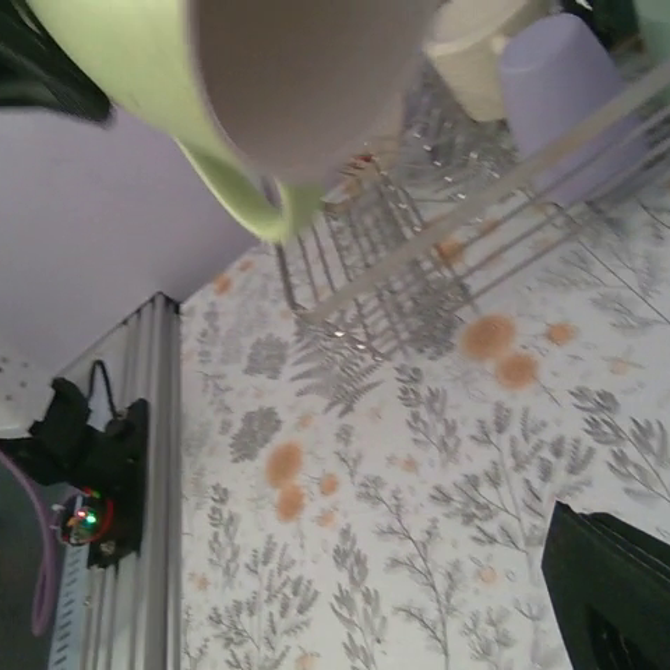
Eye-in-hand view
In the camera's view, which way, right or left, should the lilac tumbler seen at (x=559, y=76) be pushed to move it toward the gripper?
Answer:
Left
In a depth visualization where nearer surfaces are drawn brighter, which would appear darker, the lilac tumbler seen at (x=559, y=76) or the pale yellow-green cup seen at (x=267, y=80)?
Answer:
The lilac tumbler
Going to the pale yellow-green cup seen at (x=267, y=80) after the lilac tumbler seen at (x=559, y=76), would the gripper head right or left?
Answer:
Left
